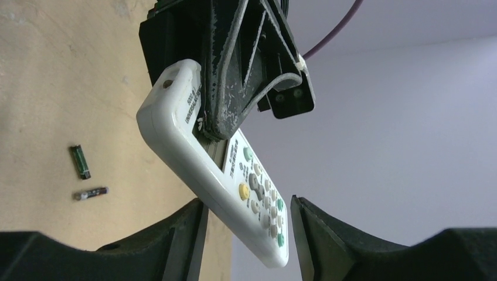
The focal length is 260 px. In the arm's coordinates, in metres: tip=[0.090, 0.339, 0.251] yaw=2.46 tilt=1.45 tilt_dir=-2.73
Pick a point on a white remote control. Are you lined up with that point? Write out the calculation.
White remote control: pixel (218, 167)
Spot straight below the gripper: (249, 188)
Offset right in the image ~ -0.045 m
Offset up in the image ~ 0.005 m
Image right, in the arm's axes = (cos(yaw), sin(yaw)) = (cos(2.46), sin(2.46)) = (-0.777, 0.630)
Image up, in the arm's axes = (-sin(yaw), cos(yaw)) = (-0.630, -0.777)
Move = offset right * image right + offset up * image up = -0.045 * (-0.777, 0.630) + 0.005 * (-0.630, -0.777) = (0.032, -0.032) m
New position = tip + move = (0.090, 0.339) + (0.032, -0.032) = (0.122, 0.307) m
Distance to move = sqrt(0.032**2 + (-0.032)**2) = 0.045 m
Lined up (within 0.02 m)? 0.045 >= 0.02, so no
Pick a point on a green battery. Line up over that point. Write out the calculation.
Green battery: pixel (78, 156)
Spot straight below the gripper: (249, 188)
Offset right in the image ~ 0.084 m (measured in the arm's xy plane; from this camera angle, the point appears left of the landing spot)
Offset up in the image ~ 0.050 m
Image right, in the arm's axes = (cos(yaw), sin(yaw)) = (cos(2.46), sin(2.46)) = (-0.777, 0.630)
Image up, in the arm's axes = (-sin(yaw), cos(yaw)) = (-0.630, -0.777)
Move = offset right * image right + offset up * image up = 0.084 * (-0.777, 0.630) + 0.050 * (-0.630, -0.777) = (-0.097, 0.014) m
New position = tip + move = (0.090, 0.339) + (-0.097, 0.014) = (-0.007, 0.353) m
Distance to move = sqrt((-0.097)**2 + 0.014**2) = 0.098 m
Lined up already (within 0.02 m)? 0.098 >= 0.02, so no
